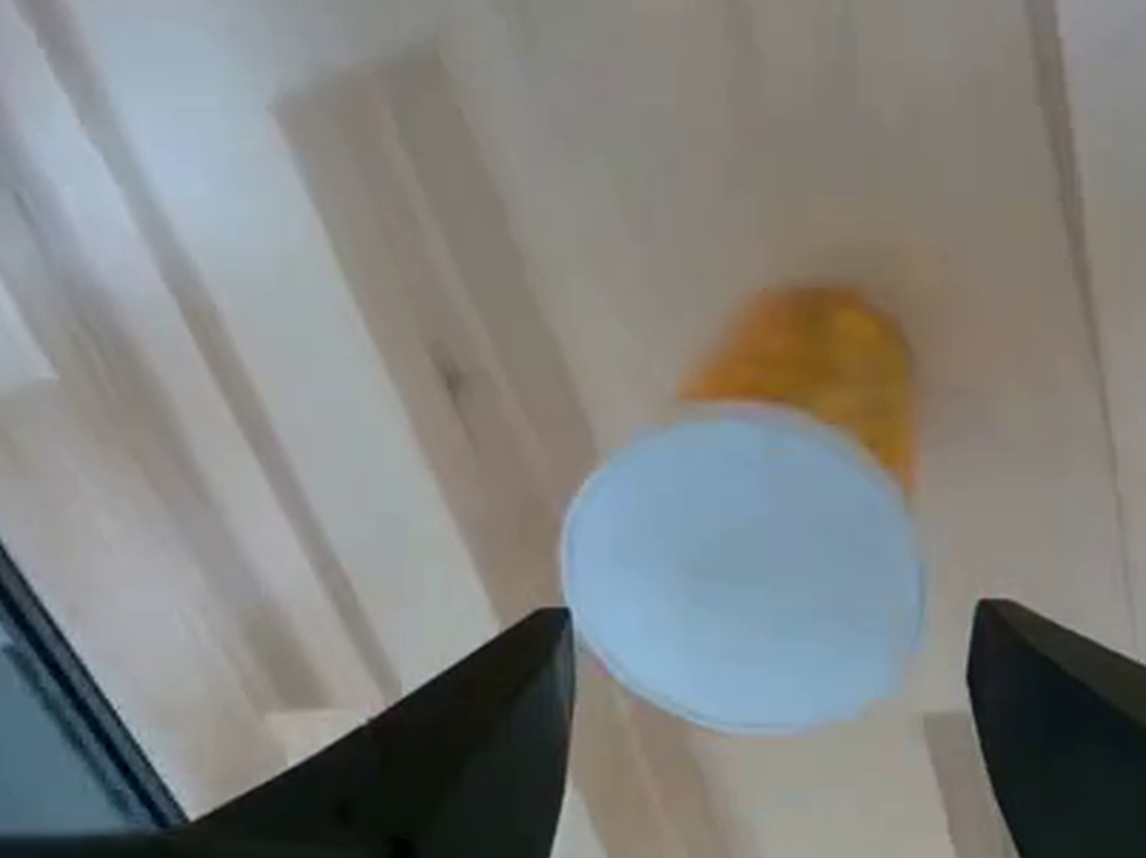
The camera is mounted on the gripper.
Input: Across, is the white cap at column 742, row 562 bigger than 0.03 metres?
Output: yes
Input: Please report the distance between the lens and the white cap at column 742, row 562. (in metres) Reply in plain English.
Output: The camera is separated from the white cap at column 742, row 562 by 0.110 metres.
